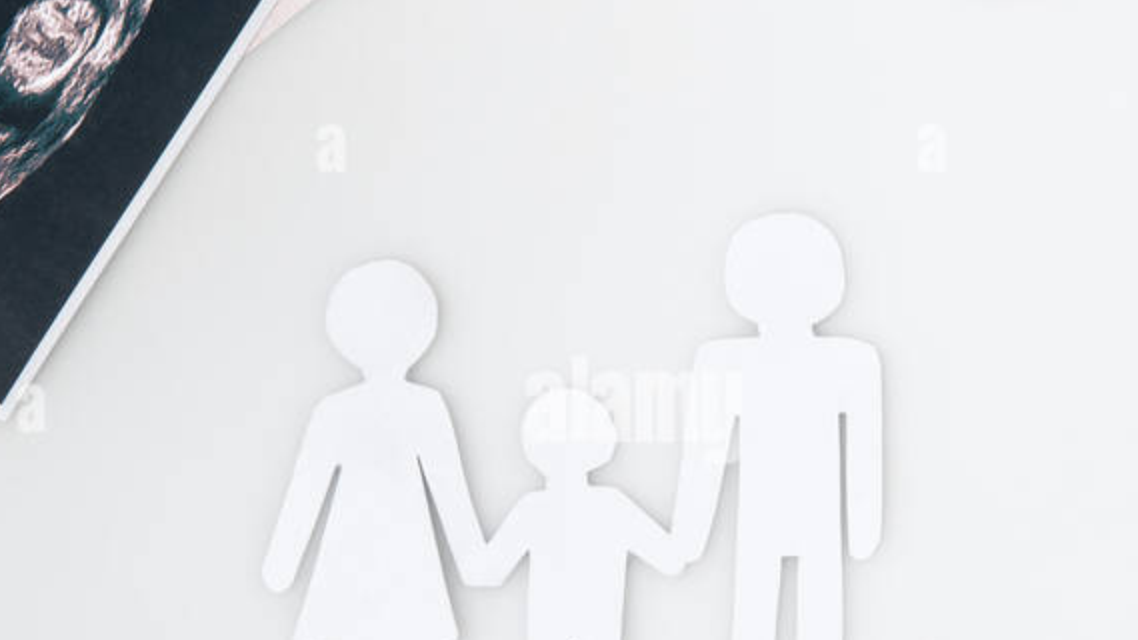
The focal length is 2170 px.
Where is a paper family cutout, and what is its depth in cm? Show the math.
Position in the image: (573, 515)
Edges: (267, 557), (879, 437)
Size in the image = √((879 − 267)² + (557 − 437)²) = 624 px
True size ≈ 14.0 cm
Depth = focal length × true size ÷ size in the image = 2170 × 14.0 ÷ 624 = 48.7 cm
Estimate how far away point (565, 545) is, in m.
0.489
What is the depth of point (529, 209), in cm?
49.1
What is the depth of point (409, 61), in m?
0.489
